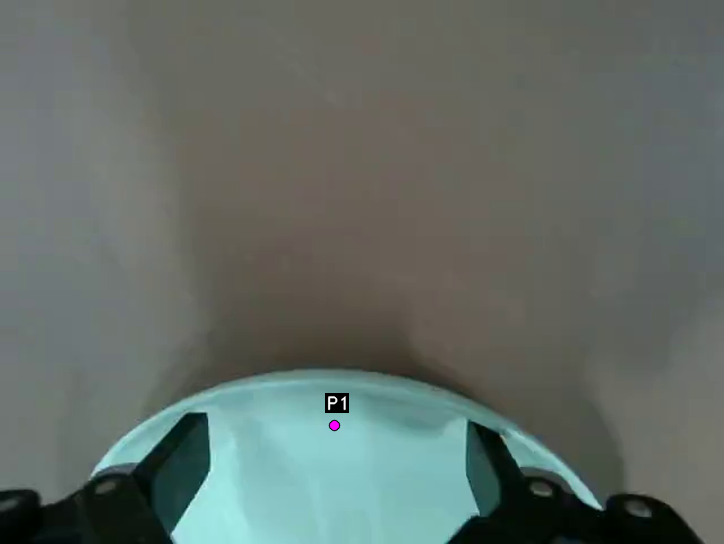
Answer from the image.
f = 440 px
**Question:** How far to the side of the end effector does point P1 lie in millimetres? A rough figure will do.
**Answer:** left 2

